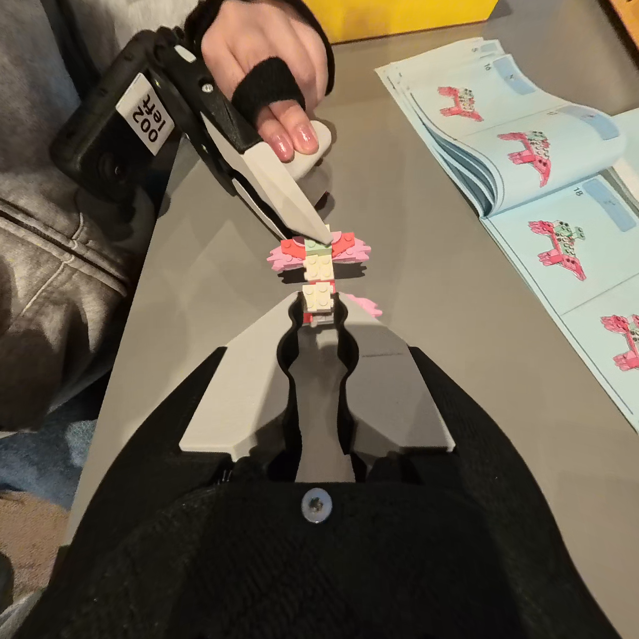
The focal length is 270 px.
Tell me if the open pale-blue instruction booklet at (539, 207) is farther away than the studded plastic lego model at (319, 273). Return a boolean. true
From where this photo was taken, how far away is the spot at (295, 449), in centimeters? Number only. 18.6
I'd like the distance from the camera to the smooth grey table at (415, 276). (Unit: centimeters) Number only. 22.0
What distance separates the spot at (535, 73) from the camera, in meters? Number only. 0.280
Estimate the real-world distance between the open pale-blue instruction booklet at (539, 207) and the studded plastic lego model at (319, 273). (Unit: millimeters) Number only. 220
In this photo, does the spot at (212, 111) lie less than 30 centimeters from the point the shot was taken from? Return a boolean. true
